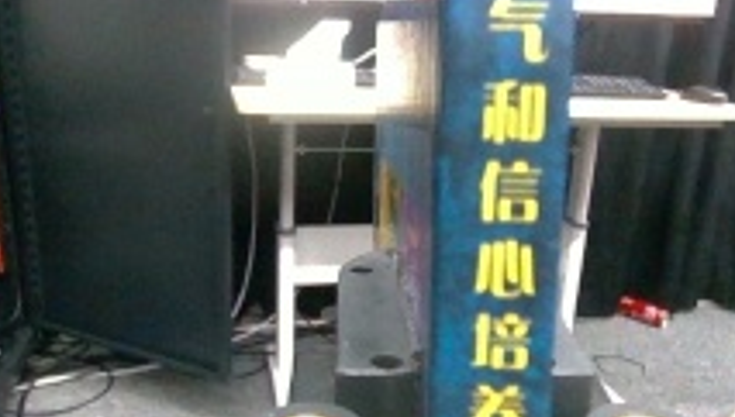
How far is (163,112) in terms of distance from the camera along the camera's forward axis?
1.495m

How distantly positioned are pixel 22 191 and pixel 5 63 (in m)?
0.287

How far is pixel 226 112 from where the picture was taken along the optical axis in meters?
1.434

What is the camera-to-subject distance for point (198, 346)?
164.5 cm

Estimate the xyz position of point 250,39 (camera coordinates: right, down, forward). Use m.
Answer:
(-0.248, -0.353, 1.612)

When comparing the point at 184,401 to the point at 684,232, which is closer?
the point at 184,401

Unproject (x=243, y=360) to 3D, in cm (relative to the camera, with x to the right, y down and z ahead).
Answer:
(-32.8, 40.2, 194.6)

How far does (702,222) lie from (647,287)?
261 mm

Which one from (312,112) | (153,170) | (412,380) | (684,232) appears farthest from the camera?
(684,232)

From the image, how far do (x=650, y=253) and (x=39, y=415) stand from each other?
1.805 m

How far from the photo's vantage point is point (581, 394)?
0.080 m

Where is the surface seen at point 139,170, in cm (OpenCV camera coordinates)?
(-47.7, -7.7, 157.2)

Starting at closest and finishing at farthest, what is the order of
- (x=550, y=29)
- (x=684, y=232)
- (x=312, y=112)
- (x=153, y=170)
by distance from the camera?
(x=550, y=29), (x=312, y=112), (x=153, y=170), (x=684, y=232)

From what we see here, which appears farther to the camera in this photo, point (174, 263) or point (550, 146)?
point (174, 263)

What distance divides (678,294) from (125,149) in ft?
5.627

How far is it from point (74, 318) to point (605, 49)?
60.52 inches

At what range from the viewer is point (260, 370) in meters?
1.899

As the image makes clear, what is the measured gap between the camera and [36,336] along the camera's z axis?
1840mm

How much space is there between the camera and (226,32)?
1.394 m

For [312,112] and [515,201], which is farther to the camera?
[312,112]

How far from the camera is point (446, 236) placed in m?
0.063

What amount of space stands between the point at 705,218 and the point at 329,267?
122.0cm

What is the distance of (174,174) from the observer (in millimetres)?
1525
